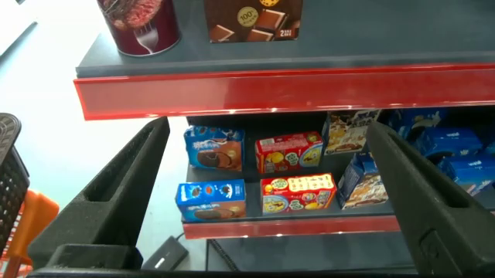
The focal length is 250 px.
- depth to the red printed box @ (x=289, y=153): 58.1 centimeters
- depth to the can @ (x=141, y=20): 22.6 centimeters
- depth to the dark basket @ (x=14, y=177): 27.7 centimeters
